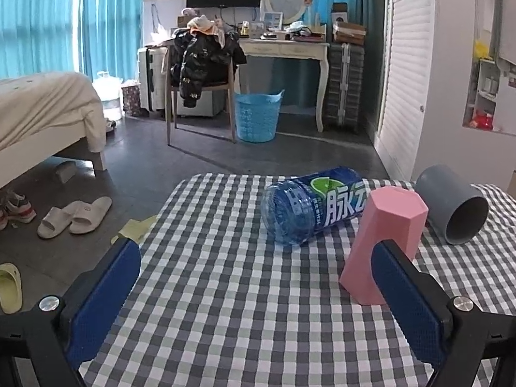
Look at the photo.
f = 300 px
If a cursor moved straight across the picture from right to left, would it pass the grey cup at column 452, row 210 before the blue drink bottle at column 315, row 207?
Yes
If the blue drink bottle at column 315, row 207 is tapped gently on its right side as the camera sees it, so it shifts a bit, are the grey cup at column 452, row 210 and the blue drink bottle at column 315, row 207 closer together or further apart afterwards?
Further apart
